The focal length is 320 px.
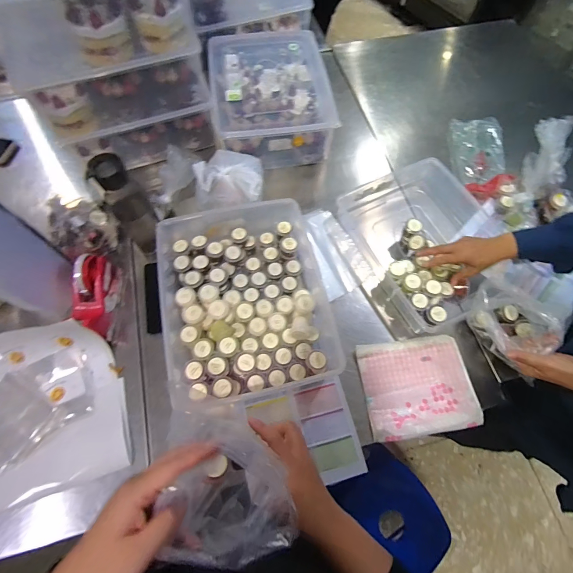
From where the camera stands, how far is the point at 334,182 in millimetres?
878

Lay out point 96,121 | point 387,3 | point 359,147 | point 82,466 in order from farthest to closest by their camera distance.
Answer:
point 387,3
point 359,147
point 96,121
point 82,466

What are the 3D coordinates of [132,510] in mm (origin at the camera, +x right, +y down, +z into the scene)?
(-124, 180, 254)

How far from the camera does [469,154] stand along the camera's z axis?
83.3cm

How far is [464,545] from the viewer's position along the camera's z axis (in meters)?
1.065

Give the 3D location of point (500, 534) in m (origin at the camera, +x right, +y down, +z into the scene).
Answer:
(0.733, 0.848, 1.084)

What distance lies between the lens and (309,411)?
23.27 inches

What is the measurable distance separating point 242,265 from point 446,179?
0.521m

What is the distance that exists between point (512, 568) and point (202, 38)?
1874mm

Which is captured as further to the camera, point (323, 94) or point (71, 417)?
point (323, 94)

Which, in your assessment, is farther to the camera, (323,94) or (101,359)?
(323,94)

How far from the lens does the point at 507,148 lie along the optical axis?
87.0 centimetres

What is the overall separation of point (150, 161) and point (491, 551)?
63.88 inches

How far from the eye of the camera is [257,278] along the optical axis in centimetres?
65.8

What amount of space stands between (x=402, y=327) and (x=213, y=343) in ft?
1.287

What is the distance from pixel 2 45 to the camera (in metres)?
0.569

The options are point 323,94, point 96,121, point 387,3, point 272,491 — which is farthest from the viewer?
point 387,3

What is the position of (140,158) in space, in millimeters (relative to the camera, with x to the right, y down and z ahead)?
(-379, -330, 818)

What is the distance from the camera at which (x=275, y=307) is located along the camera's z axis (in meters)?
0.643

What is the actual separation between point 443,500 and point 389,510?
1.697 feet

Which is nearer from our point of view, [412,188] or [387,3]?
[412,188]

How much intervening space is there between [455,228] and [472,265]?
157 mm

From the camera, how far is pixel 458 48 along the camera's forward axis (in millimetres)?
1056
